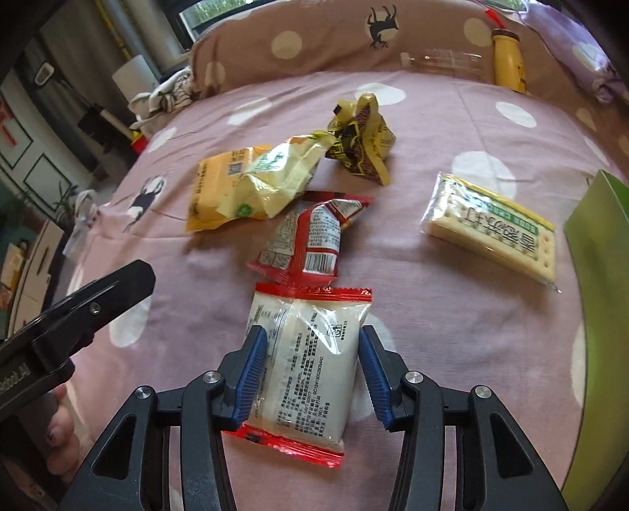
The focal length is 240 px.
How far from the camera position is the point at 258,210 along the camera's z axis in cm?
17.4

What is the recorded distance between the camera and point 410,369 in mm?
116

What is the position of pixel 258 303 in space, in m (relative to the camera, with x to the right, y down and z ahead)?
(-0.032, 0.020, 0.140)

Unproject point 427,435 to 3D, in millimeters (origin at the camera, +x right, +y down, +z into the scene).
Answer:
(32, 46, 50)

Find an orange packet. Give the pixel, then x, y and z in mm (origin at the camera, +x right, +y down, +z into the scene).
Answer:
[212,184], at (-87, -74, 190)

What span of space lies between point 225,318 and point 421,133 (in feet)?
0.809

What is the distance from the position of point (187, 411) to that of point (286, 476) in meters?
0.087

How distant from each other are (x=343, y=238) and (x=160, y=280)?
0.166 m

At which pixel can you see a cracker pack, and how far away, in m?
[495,232], 0.120 m

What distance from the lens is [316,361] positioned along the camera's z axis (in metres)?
0.115

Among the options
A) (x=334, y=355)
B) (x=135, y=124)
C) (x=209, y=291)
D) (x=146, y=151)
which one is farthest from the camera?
(x=135, y=124)

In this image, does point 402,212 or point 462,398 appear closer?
point 462,398

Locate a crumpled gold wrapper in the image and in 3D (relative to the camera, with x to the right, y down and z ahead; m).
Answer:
[362, 137], at (0.038, -0.100, 0.163)

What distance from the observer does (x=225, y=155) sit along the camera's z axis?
20.1 cm

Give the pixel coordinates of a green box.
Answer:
[597, 235]

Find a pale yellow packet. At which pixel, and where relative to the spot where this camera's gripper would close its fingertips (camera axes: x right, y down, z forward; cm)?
[274,181], offset (-2.3, -8.8, 0.6)

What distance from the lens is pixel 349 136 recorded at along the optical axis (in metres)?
0.164

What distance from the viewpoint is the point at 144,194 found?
273 millimetres

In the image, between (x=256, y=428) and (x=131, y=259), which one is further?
(x=131, y=259)

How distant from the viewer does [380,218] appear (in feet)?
0.543

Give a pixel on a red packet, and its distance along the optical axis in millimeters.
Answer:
(310, 244), 147 millimeters

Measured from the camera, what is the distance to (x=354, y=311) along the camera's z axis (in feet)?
0.405

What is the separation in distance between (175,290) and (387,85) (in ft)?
1.212
